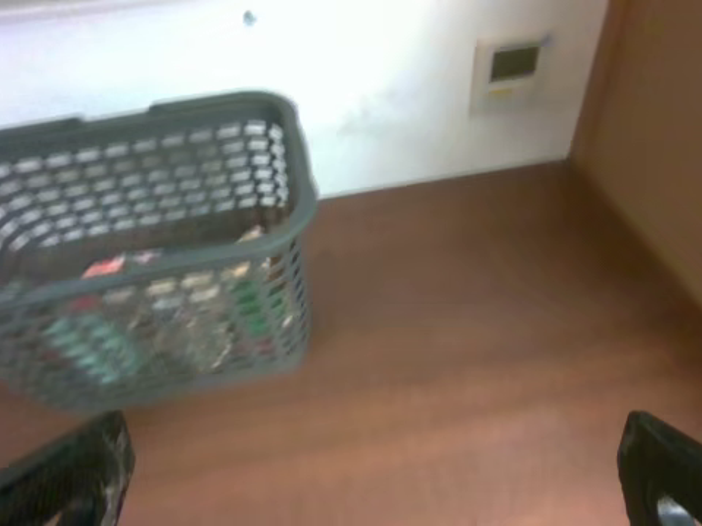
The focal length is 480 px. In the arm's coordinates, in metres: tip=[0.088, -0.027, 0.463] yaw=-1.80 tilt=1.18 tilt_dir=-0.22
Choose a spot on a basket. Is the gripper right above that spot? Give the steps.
Basket: at (111, 294)
Going straight down, the gripper lands: below the picture
Offset right in the picture ≈ -0.258 m
Offset up in the picture ≈ 0.233 m
Picture right, in the arm's axes = (cos(yaw), sin(yaw)) = (cos(-1.80), sin(-1.80)) = (-0.227, -0.974)
Picture up, in the arm's axes = (-sin(yaw), cos(yaw)) = (0.974, -0.227)
Move = offset right · picture right + offset up · picture up = -0.258 · (-0.227, -0.974) + 0.233 · (0.974, -0.227) = (0.286, 0.198) m
Target = tip + move = (0.088, -0.027) + (0.286, 0.198) = (0.374, 0.171) m
Length of the move = √(0.286² + 0.198²) = 0.348 m
Lined up (within 0.02 m)? 0.348 ≥ 0.02, so no
